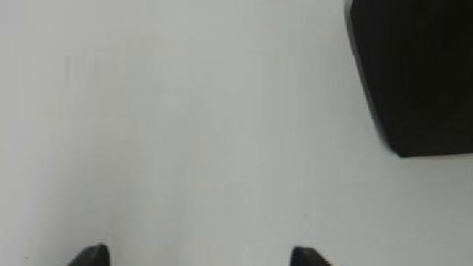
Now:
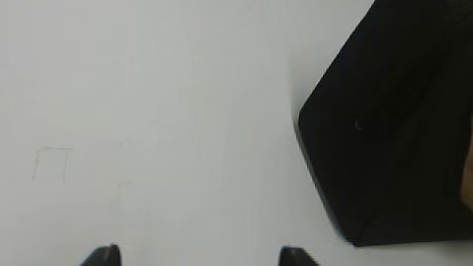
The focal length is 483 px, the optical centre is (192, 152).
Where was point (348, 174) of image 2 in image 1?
[401, 84]
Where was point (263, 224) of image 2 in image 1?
[303, 134]
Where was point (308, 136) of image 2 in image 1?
[360, 29]
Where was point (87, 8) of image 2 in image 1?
out of view
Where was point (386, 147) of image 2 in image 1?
[450, 64]
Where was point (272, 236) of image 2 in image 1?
[312, 147]
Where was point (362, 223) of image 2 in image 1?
[412, 136]
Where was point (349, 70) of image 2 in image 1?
out of view
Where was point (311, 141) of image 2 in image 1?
[363, 36]
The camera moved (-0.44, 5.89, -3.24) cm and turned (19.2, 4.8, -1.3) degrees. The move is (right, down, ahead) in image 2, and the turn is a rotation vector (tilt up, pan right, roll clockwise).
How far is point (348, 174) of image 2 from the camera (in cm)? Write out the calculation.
Same point in image 1: (401, 84)
Lens distortion: small
Corrected for the turn = (401, 84) rotated by (-19.2, -4.8, 1.3) degrees = (356, 251)
Disparity in y = 251 - 174 = 77 px
Pixels from centre = 251 - 152 = 99 px
Depth = (focal length · move down - pixels from centre · move ahead) / disparity = (483 · 5.89 - 99 · (-3.24)) / 77 = (2844.87 - (-320.76)) / 77 = 3165.63 / 77 = 41.1 cm
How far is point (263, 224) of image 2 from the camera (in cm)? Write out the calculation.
Same point in image 1: (303, 134)
Lens distortion: small
Corrected for the turn = (303, 134) rotated by (-19.2, -4.8, 1.3) degrees = (263, 302)
Disparity in y = 302 - 224 = 78 px
Pixels from centre = 302 - 152 = 150 px
Depth = (focal length · move down - pixels from centre · move ahead) / disparity = (483 · 5.89 - 150 · (-3.24)) / 78 = (2844.87 - (-486)) / 78 = 3330.87 / 78 = 42.7 cm
